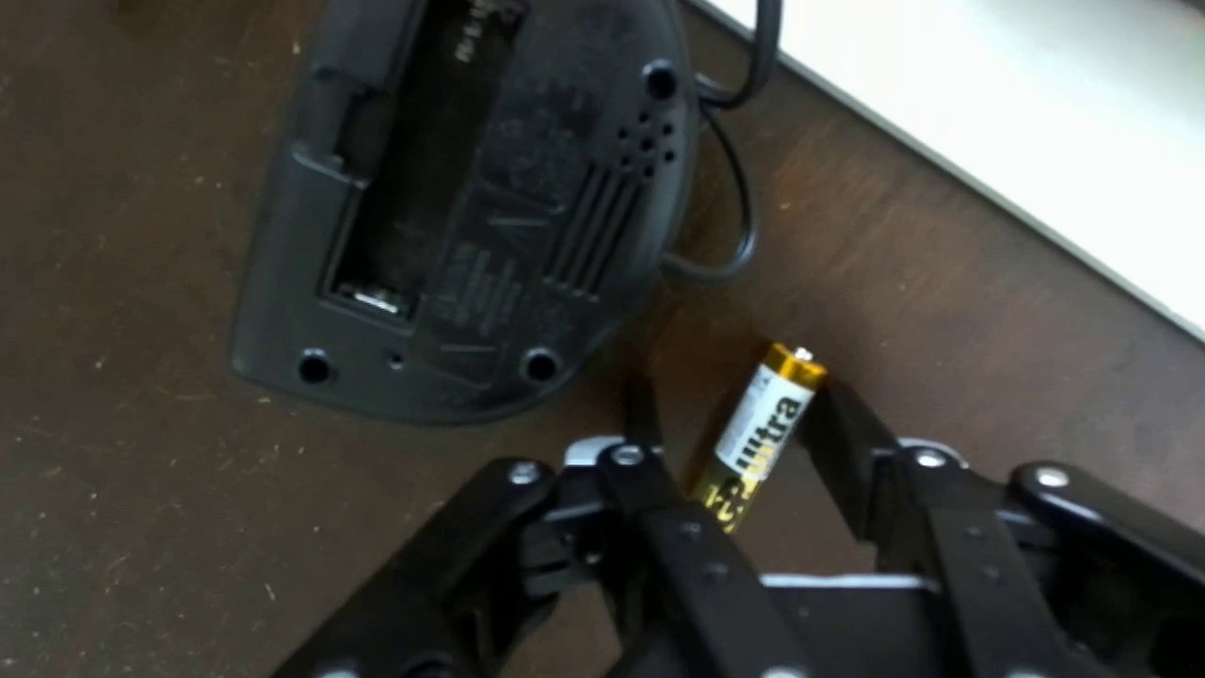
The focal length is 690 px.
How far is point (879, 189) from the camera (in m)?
0.158
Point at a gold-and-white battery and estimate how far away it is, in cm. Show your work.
Location: (757, 423)
Opposite edges: (730, 420), (782, 449)
Apparent size = sqrt((782 - 730)^2 + (449 - 420)^2) = 60 px
Physical size: about 1.4 cm
Distance = focal length * physical size / apparent size = 690 * 1.4 / 60 = 16.1 cm
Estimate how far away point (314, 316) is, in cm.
12.2
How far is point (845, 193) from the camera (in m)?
0.159
